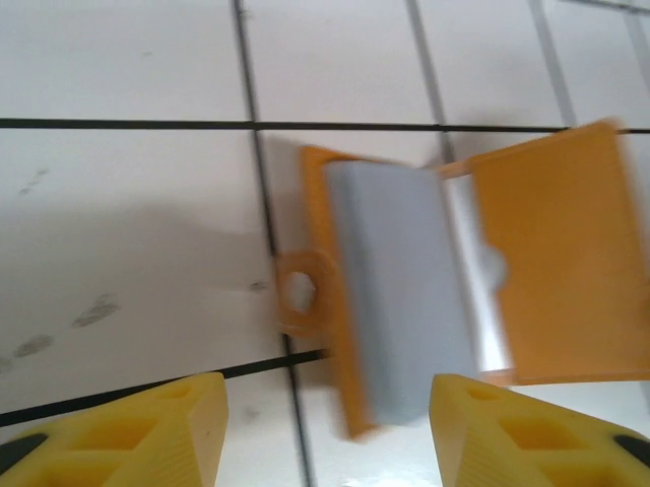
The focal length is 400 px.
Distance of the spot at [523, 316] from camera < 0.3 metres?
yep
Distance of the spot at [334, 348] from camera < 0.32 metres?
yep
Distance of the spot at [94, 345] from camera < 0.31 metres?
yep
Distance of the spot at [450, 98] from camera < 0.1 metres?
nope
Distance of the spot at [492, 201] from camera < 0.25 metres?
yep
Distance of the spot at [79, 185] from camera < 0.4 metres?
yep
